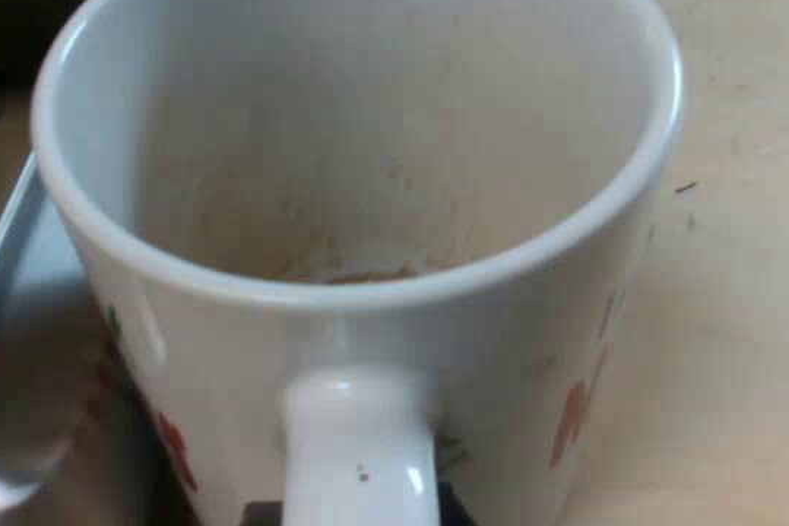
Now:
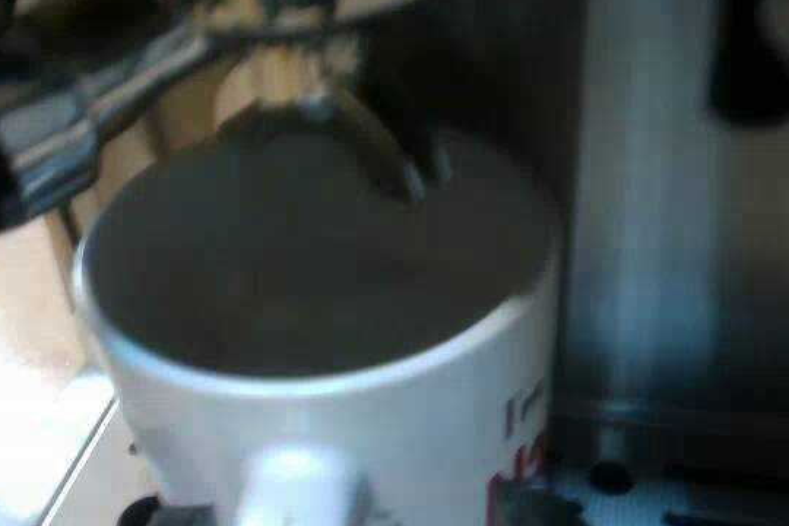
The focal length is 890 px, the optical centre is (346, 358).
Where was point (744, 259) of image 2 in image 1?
out of view
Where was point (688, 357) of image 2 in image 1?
out of view
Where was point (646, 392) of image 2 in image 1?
out of view
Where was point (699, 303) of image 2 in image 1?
out of view
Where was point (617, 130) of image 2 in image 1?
out of view
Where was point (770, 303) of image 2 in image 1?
out of view
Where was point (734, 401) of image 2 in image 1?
out of view
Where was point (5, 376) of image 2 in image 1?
out of view
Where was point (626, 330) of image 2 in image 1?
out of view
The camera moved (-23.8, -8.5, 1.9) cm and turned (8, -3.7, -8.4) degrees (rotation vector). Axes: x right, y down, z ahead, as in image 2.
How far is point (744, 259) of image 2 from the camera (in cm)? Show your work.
Same point in image 1: out of view, so can't triangulate
Estimated depth: about 19.3 cm
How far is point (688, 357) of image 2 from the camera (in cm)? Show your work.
Same point in image 1: out of view, so can't triangulate
Estimated depth: about 21.6 cm
